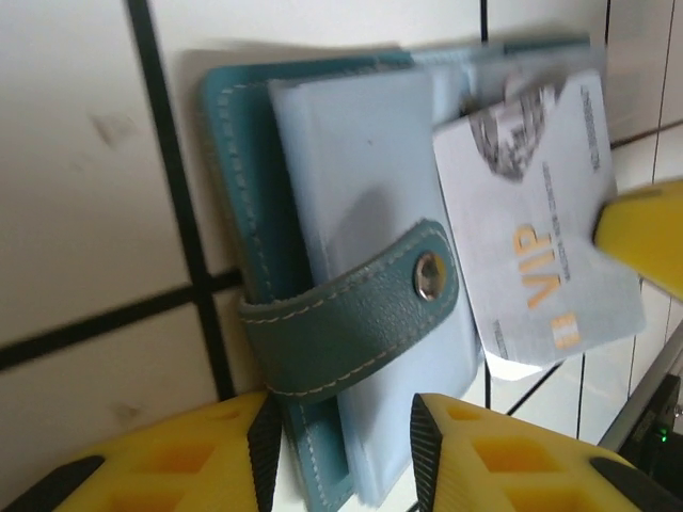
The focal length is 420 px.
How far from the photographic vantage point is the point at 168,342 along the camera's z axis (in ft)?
0.25

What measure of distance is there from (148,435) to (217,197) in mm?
43

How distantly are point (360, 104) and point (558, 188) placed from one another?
7.5 centimetres

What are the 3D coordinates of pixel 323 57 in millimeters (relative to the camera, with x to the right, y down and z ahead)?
(-3, -43, 89)

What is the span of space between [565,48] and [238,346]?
6.15 inches

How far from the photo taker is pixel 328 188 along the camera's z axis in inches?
3.17

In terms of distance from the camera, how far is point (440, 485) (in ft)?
0.23

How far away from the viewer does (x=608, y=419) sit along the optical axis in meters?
0.29

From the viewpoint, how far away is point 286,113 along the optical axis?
0.07 metres

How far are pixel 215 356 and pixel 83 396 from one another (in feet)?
0.08

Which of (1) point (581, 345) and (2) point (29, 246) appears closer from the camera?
(2) point (29, 246)

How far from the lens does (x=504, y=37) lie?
5.22 inches

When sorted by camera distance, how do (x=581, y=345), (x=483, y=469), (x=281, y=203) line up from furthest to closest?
1. (x=581, y=345)
2. (x=281, y=203)
3. (x=483, y=469)

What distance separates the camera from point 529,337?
0.14 meters

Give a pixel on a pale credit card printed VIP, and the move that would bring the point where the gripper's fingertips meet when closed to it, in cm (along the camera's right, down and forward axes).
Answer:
(534, 245), offset (5.8, -3.8, 3.6)

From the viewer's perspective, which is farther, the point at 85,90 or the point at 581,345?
the point at 581,345

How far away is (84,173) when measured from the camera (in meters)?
0.06

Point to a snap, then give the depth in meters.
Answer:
(430, 276), 0.087 meters

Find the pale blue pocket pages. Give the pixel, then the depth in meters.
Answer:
(351,181), 0.085 meters

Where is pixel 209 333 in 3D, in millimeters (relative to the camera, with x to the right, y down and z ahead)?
(-25, 15, 82)
